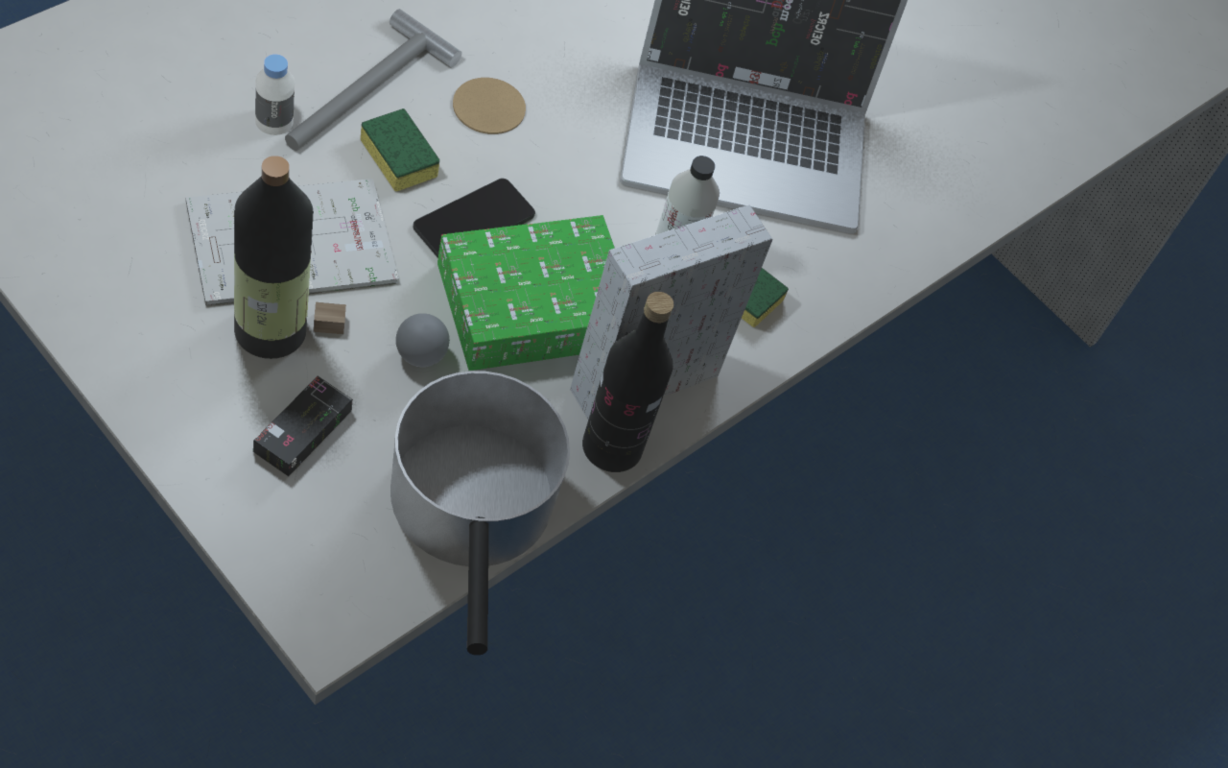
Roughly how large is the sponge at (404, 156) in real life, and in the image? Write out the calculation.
Actual size ≈ 10.9 cm
Endpoints: (378, 117), (421, 182)
Size in pixels = sqrt((421 - 378)^2 + (182 - 117)^2) = 78 px
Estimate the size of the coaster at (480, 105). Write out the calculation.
Actual size ≈ 10.0 cm
Endpoints: (453, 105), (525, 105)
Size in pixels = 525 - 453 = 72 px
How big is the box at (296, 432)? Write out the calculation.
Actual size ≈ 12.4 cm
Endpoints: (267, 461), (339, 390)
Size in pixels = sqrt((339 - 267)^2 + (461 - 390)^2) = 101 px
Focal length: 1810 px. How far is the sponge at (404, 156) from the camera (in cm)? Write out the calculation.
Depth = focal length * actual size / size in pixels = 1810 * 10.9 / 78 = 252.9 cm
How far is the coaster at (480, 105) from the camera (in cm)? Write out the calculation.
Depth = focal length * actual size / size in pixels = 1810 * 10.0 / 72 = 251.4 cm
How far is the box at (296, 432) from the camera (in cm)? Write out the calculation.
Depth = focal length * actual size / size in pixels = 1810 * 12.4 / 101 = 222.2 cm
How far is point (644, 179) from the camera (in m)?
2.459
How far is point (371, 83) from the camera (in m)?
2.454
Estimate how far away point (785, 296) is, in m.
2.388
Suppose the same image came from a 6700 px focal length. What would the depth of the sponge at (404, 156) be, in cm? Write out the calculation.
Depth = focal length * actual size / size in pixels = 6700 * 10.9 / 78 = 936.3 cm
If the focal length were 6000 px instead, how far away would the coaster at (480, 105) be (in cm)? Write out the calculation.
Depth = focal length * actual size / size in pixels = 6000 * 10.0 / 72 = 833.3 cm
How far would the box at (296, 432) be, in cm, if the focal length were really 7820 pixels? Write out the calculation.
Depth = focal length * actual size / size in pixels = 7820 * 12.4 / 101 = 960.1 cm
